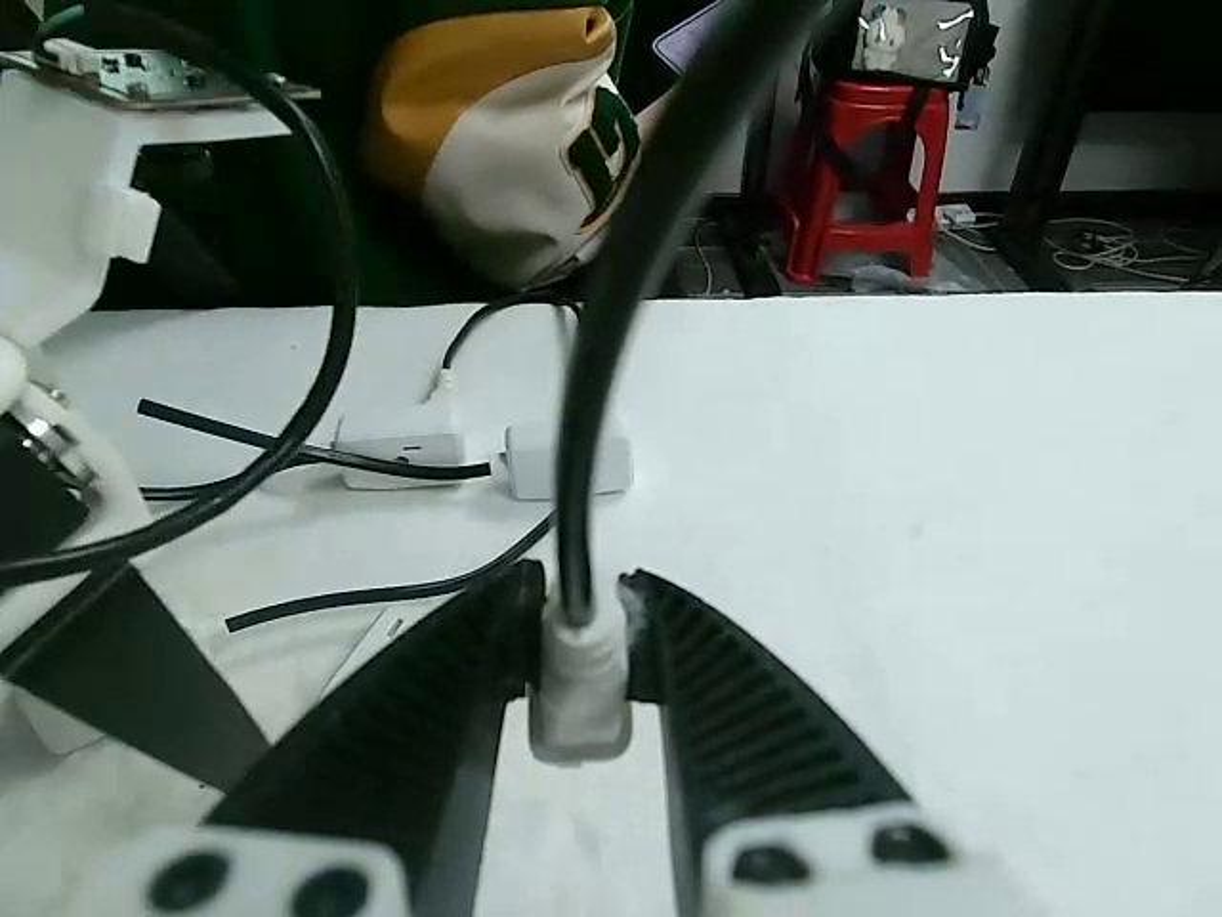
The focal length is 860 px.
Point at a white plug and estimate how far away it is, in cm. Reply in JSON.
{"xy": [571, 690], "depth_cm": 12.1}
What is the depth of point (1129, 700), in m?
0.280
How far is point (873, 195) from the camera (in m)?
1.811
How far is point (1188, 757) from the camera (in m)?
0.264
